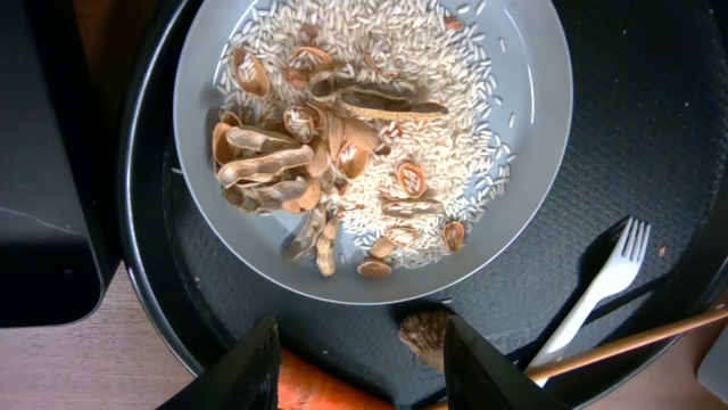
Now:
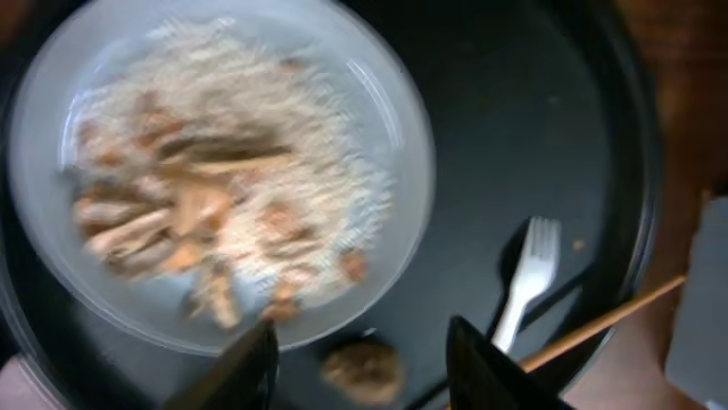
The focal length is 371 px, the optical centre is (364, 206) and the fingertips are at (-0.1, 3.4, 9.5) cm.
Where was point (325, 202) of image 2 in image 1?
[450, 168]
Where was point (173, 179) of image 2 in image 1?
[324, 117]
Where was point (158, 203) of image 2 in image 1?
[301, 140]
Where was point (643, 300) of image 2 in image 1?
[716, 315]
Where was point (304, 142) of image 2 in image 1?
[448, 104]
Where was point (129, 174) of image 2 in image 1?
[270, 106]
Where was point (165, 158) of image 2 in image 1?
[319, 95]
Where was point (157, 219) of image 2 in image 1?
[296, 156]
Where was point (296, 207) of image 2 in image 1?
[424, 168]
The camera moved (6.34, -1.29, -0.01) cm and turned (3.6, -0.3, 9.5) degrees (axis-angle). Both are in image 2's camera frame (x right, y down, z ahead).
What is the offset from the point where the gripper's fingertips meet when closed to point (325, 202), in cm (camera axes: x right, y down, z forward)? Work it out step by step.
Match in image 1: (450, 168)
Lens distortion: small
Corrected for the turn = (450, 168) rotated by (-3.6, 0.3, -9.5) degrees = (446, 178)
Parallax in x = 446 - 325 = 121 px
Pixels from centre = 446 - 364 = 82 px
Depth = (focal length * move right - pixels from centre * move ahead) / parallax = (371 * 6.34 - 82 * (-0.01)) / 121 = (2352.14 - (-0.82)) / 121 = 2352.96 / 121 = 19.4 cm
Right of the camera = (x - centre x) * depth / focal length = (325 - 364) * 19.4 / 371 = -2.0 cm
Down from the camera = (y - centre y) * depth / focal length = (202 - 206) * 19.4 / 371 = -0.2 cm
From the fingertips = (right, down, depth) - fingertips = (-2.0, -0.2, 19.4) - (-0.1, 3.4, 9.5) = (-1.9, -3.6, 9.9) cm
Is that point where the fingertips would close? no
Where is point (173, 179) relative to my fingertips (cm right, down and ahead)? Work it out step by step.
Match in image 1: (324, 117)
Lens distortion: small
Corrected for the turn = (324, 117) rotated by (-3.6, 0.3, -9.5) degrees = (314, 149)
Parallax in x = 314 - 173 = 141 px
Pixels from centre = 314 - 364 = -50 px
Depth = (focal length * move right - pixels from centre * move ahead) / parallax = (371 * 6.34 - (-50) * (-0.01)) / 141 = (2352.14 - 0.5) / 141 = 2351.64 / 141 = 16.7 cm
Right of the camera = (x - centre x) * depth / focal length = (173 - 364) * 16.7 / 371 = -8.6 cm
Down from the camera = (y - centre y) * depth / focal length = (179 - 206) * 16.7 / 371 = -1.2 cm
From the fingertips = (right, down, depth) - fingertips = (-8.6, -1.2, 16.7) - (-0.1, 3.4, 9.5) = (-8.5, -4.6, 7.2) cm
Is that point where the fingertips would close? no
